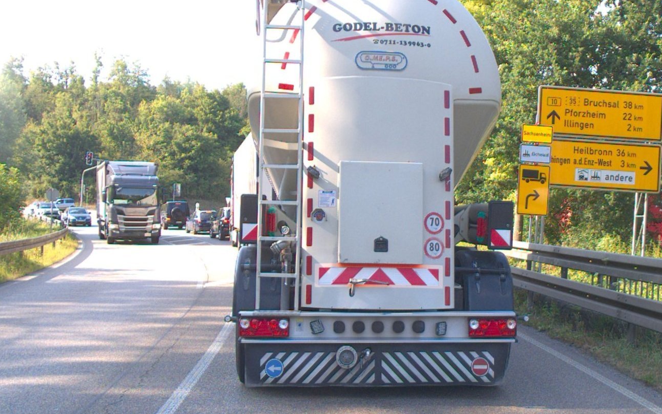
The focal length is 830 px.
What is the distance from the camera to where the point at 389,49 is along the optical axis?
743 cm

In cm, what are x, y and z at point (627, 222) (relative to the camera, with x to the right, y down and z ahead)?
(833, 42, 2278)

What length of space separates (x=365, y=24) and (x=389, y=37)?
23 centimetres

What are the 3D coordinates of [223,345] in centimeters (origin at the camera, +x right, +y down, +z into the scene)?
(-128, 158, 1000)

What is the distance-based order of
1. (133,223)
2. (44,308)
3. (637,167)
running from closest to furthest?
(44,308), (637,167), (133,223)

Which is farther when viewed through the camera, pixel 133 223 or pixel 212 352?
pixel 133 223

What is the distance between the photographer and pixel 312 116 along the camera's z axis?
7429mm

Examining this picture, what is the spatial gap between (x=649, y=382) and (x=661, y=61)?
18.2 metres

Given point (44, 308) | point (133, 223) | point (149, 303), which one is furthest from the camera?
point (133, 223)

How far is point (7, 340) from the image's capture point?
1044cm

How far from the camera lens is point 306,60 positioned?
7.49 m

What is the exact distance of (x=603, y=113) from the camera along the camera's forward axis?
57.3 feet

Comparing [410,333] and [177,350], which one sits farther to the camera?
[177,350]

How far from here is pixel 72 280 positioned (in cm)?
2014

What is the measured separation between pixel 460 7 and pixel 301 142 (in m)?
1.93

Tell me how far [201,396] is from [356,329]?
1433 mm

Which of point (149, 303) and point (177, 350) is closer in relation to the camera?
point (177, 350)

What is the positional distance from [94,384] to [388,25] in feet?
13.4

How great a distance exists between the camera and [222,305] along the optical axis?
47.5ft

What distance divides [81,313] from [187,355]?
5.00 metres

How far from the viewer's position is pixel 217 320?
12.4 m

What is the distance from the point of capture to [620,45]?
23755mm

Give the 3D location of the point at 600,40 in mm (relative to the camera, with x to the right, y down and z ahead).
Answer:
(7467, -4401, 22611)
